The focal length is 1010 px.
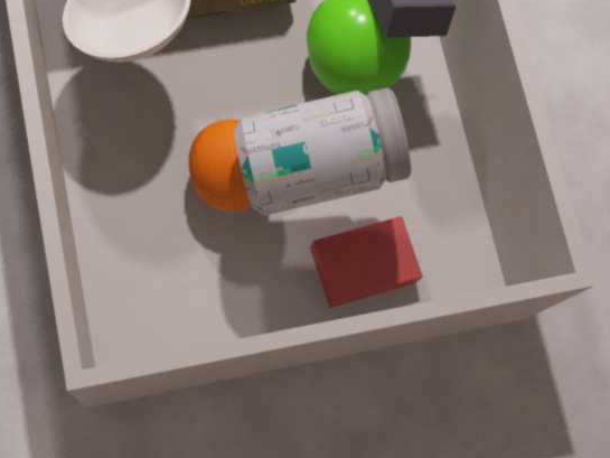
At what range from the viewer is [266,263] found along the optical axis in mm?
680

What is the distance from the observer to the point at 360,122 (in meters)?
0.577

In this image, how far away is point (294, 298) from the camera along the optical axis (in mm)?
676

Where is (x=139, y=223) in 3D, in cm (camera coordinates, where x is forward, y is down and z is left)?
(67.6, -0.4, 11.2)

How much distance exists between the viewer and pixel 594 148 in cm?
73.2

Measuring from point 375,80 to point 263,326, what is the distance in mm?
179

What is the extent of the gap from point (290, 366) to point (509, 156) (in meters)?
0.198

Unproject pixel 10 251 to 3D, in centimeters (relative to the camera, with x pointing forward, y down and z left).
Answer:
(66.4, 1.5, 19.5)

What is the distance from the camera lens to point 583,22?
0.756 meters

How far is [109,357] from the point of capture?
2.139 feet

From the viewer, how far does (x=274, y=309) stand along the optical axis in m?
0.672

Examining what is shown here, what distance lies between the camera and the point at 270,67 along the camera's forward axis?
2.345 feet

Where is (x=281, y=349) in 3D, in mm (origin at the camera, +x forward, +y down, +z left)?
(558, 67, 13)

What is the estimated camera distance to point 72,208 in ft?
2.208
